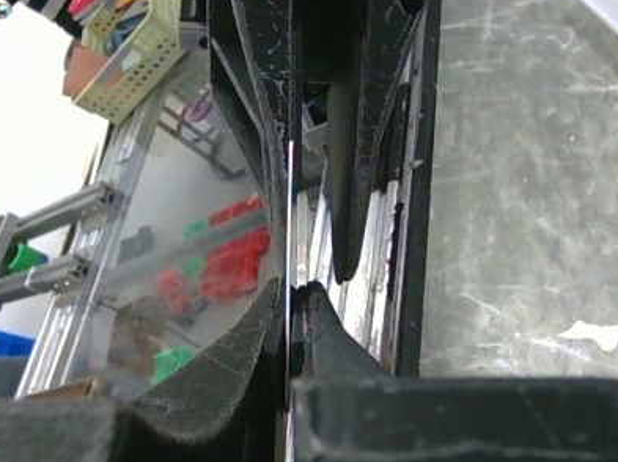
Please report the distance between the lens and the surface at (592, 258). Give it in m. 0.397
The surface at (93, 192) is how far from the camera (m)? 0.912
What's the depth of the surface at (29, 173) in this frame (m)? 2.638
